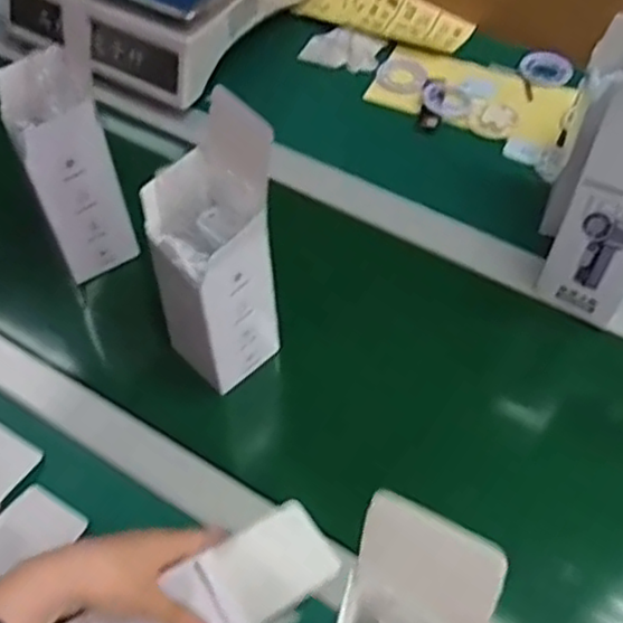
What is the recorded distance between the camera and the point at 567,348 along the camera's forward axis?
30.63 inches

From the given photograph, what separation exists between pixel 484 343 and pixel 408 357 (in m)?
0.078

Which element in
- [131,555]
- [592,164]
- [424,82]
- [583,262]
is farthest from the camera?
[424,82]

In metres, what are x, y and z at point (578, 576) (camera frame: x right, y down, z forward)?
(0.358, 0.356, 1.017)

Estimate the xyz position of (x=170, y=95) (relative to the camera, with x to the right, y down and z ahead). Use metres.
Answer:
(-0.153, -0.233, 0.829)

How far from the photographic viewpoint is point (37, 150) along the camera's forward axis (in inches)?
23.64

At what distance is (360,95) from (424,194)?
156mm

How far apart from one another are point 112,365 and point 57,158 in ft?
1.323

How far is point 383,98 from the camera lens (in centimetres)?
88.6

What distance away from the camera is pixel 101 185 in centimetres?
67.2

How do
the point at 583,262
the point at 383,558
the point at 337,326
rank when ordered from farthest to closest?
the point at 337,326 > the point at 583,262 > the point at 383,558

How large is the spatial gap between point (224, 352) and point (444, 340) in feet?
0.891

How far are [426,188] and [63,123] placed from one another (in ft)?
1.258

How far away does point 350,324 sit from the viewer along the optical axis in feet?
2.604

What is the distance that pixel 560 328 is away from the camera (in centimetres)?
75.9

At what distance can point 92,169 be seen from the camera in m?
0.654

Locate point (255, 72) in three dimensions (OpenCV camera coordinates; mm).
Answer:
(-65, -273, 886)

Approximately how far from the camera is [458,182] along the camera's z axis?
821 mm

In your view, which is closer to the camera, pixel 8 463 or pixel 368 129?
pixel 8 463

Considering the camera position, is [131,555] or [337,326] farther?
[337,326]

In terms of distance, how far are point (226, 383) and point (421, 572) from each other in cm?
31.7

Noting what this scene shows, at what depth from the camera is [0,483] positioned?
0.590 metres

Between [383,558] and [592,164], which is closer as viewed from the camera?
[383,558]
